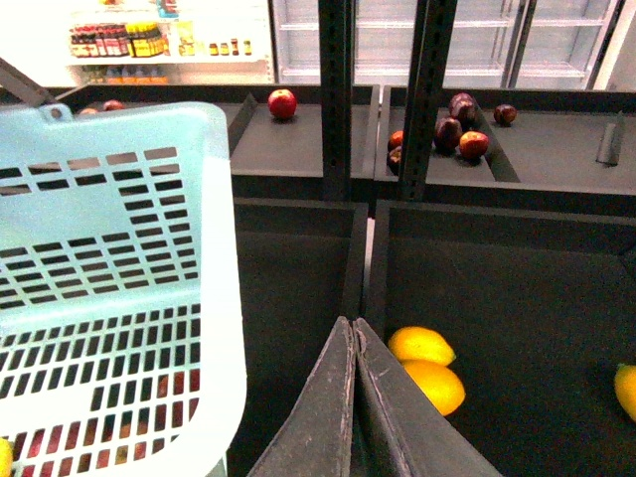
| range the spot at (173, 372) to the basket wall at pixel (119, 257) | 12.1 cm. |
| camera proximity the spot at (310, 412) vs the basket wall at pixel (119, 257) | The spot at (310, 412). |
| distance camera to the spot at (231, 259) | 20.5 cm. |
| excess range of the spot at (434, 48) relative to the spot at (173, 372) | 27.6 cm. |
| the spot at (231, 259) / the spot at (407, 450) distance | 15.8 cm. |
